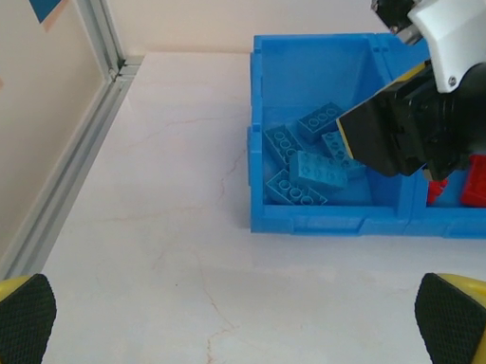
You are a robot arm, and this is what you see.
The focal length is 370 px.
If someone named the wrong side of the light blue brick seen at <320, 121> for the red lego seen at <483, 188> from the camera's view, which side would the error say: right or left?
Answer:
Left.
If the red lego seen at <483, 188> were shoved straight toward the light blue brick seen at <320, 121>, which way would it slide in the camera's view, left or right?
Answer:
Left.
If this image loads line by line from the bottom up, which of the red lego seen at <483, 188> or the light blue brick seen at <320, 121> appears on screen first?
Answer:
The red lego.
